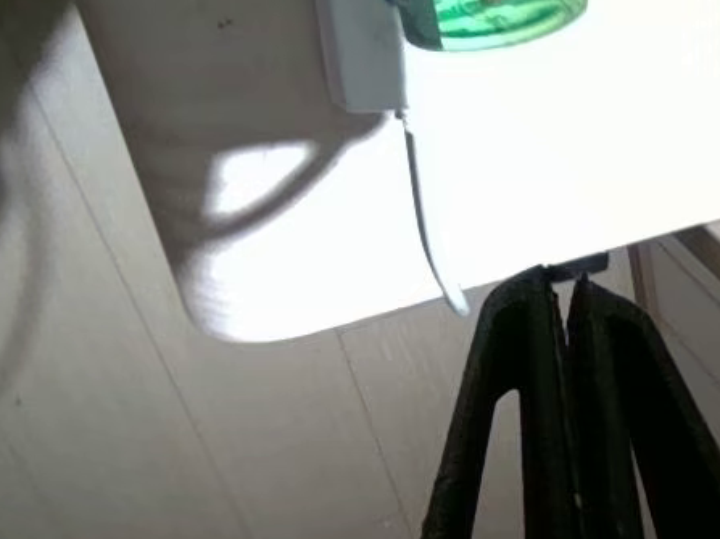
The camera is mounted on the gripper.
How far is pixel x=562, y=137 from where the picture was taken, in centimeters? About 35.2 cm from the camera.
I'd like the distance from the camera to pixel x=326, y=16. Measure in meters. Roughly 0.310 m from the viewpoint.
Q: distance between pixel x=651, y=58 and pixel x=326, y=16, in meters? It's about 0.113 m.
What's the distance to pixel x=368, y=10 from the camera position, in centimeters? It's about 30.6 cm away.
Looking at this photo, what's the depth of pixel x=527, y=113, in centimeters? It's about 34.7 cm away.
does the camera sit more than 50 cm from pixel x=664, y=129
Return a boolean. False
